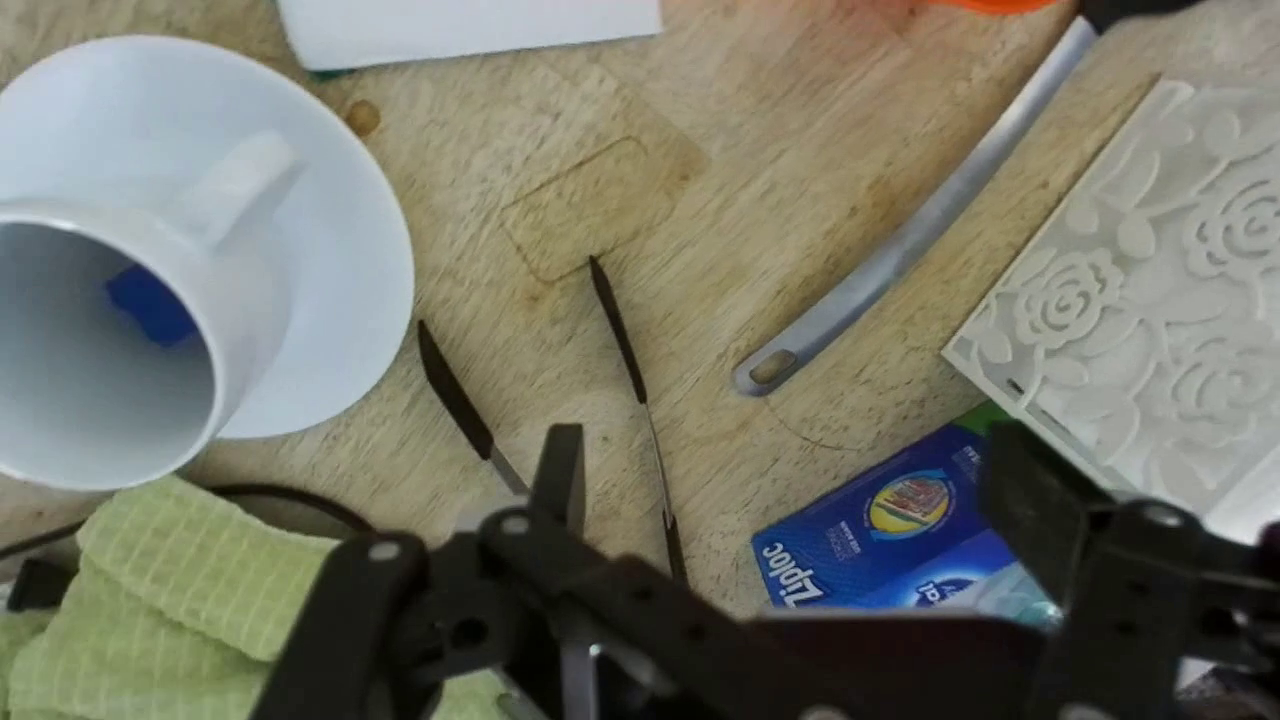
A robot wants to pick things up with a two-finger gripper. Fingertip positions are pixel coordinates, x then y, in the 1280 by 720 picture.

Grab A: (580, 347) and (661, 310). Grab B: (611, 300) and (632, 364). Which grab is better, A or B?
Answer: A

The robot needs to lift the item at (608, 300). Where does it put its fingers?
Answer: [[594, 340], [648, 320]]

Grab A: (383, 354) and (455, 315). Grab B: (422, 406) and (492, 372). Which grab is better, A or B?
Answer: B

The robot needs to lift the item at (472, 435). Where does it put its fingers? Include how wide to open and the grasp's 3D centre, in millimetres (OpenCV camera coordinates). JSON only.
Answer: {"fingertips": [[430, 399], [479, 374]], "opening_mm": 27, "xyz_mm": [-91, 10, 350]}

